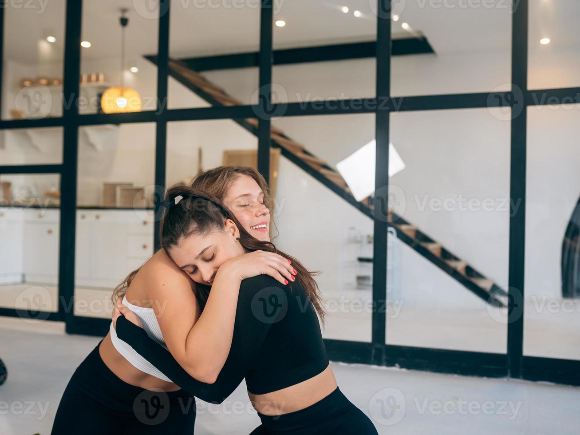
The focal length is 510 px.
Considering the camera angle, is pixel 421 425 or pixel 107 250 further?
pixel 107 250

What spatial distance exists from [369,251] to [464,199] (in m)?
0.80

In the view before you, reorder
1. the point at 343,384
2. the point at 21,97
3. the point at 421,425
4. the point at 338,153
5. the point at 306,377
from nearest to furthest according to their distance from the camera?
1. the point at 306,377
2. the point at 421,425
3. the point at 343,384
4. the point at 338,153
5. the point at 21,97

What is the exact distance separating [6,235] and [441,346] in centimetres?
432

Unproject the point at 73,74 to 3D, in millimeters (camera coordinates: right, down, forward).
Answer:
(-2011, -1329, 4807)

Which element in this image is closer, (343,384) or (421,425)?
(421,425)

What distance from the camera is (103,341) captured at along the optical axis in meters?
1.76

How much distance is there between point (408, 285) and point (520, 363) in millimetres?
921

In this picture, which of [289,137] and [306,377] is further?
[289,137]

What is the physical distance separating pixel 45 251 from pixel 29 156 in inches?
37.1

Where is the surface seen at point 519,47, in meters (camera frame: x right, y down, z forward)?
(1.62, -1.20, 3.60)

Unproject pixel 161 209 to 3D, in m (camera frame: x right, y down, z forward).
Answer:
(-1.11, -0.07, 4.48)

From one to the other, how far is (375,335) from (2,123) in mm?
4173

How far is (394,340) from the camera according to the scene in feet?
12.6

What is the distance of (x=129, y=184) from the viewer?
15.4 ft

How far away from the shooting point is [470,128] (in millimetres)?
3736

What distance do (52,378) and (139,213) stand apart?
168cm

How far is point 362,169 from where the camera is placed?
13.1ft

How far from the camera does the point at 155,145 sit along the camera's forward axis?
15.0 ft

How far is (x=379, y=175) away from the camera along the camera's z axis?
3892 millimetres

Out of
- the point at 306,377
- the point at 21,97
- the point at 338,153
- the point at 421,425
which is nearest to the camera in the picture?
the point at 306,377

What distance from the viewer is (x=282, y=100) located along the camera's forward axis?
4170 millimetres

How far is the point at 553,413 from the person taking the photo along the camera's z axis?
2.85 metres
